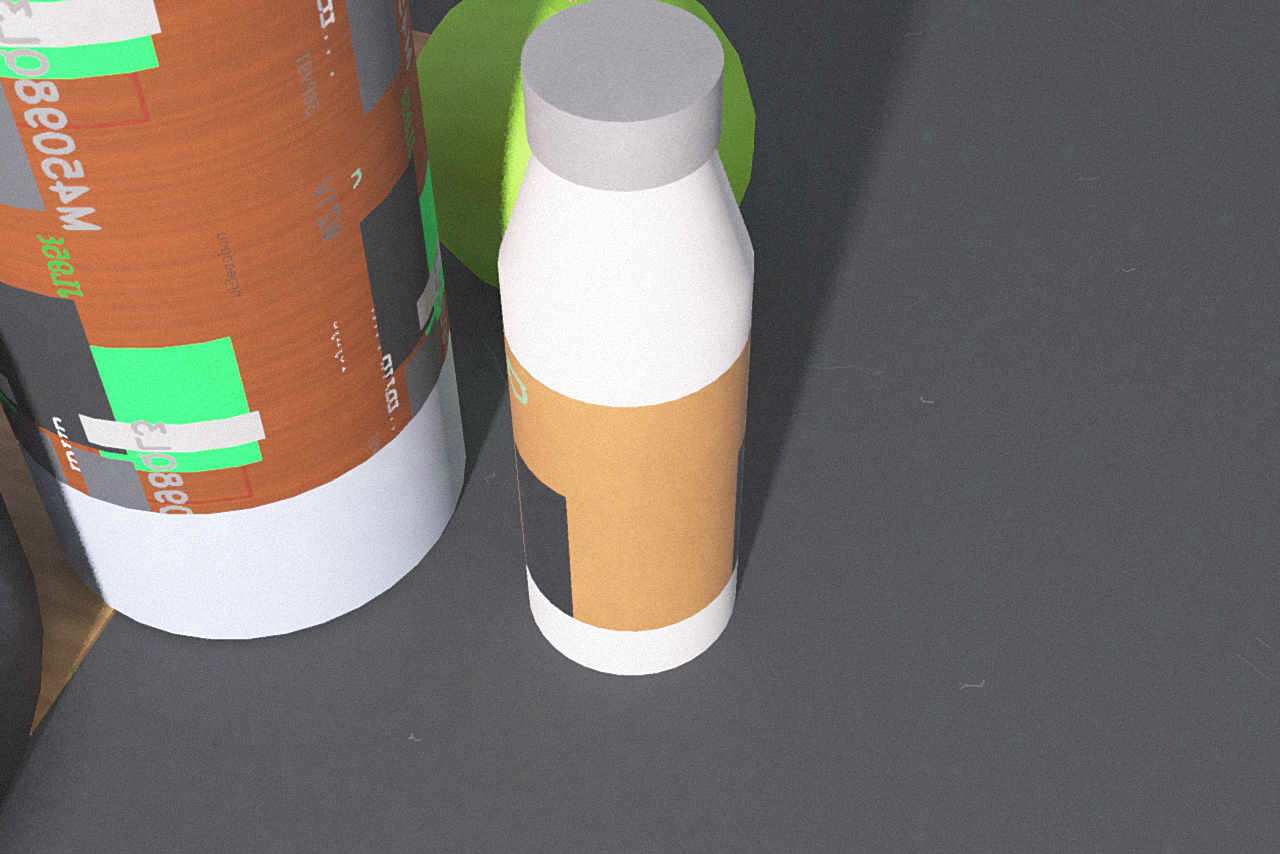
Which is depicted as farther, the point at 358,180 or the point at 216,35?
the point at 358,180

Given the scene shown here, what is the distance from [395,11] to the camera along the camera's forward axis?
282 millimetres

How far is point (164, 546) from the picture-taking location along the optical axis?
328mm

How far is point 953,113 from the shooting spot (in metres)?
0.46

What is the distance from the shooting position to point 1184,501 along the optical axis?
1.223ft

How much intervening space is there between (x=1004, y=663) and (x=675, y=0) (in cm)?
15.6

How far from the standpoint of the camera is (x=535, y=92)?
10.00 inches

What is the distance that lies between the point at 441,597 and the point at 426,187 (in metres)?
0.09

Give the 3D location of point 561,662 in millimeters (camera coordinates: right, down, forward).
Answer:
(-16, 47, 347)

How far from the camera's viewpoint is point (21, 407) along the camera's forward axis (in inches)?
12.33

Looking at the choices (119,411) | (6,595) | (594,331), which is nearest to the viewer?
(594,331)

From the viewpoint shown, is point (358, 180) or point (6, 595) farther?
point (6, 595)

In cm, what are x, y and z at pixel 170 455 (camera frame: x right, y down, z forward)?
(-8.2, 0.5, 30.7)

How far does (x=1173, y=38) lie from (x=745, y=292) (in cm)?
24.8

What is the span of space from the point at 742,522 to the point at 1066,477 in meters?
0.07

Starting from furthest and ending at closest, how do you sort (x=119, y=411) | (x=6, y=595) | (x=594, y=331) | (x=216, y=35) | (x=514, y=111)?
(x=514, y=111)
(x=6, y=595)
(x=119, y=411)
(x=594, y=331)
(x=216, y=35)

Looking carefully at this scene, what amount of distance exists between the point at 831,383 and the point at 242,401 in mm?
147

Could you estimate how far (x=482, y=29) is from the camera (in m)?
0.37

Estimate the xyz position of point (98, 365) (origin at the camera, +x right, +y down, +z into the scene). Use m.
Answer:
(-0.090, -0.010, 0.291)

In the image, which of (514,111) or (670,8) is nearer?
(670,8)

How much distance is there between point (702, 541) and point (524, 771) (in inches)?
2.21

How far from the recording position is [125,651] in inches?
13.77

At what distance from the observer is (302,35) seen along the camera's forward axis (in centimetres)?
25.9
